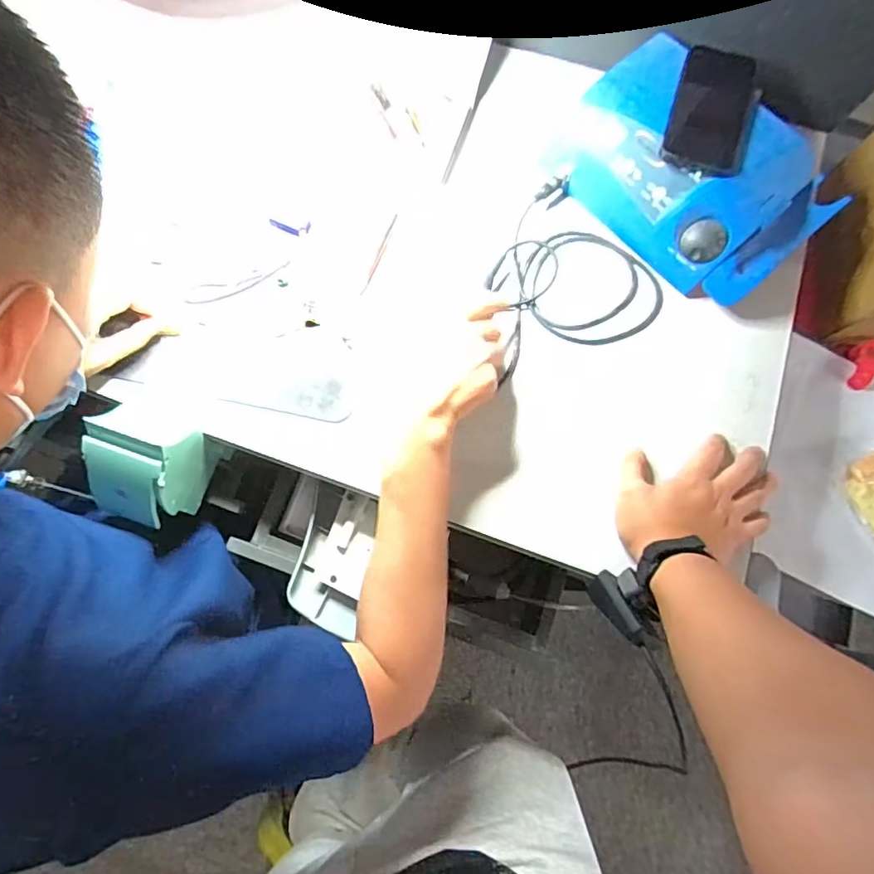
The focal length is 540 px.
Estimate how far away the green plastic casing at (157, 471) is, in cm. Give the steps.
Opposite edges: (82, 459), (218, 459)
Real span ≈ 13.4 cm
Span in pixels = 218 − 82 = 136 px
Depth = focal length × real span / span in pixels = 540 × 13.4 / 136 = 53.2 cm
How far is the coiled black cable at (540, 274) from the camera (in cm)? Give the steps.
Opposite edges: (508, 344), (663, 287)
Real span ≈ 18.2 cm
Span in pixels = √((663 − 508)² + (344 − 287)²) = 165 px
Depth = focal length × real span / span in pixels = 540 × 18.2 / 165 = 59.6 cm
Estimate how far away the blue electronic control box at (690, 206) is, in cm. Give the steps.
Opposite edges: (593, 82), (791, 254)
Real span ≈ 28.6 cm
Span in pixels = √((791 − 593)² + (254 − 82)²) = 262 px
Depth = focal length × real span / span in pixels = 540 × 28.6 / 262 = 58.9 cm
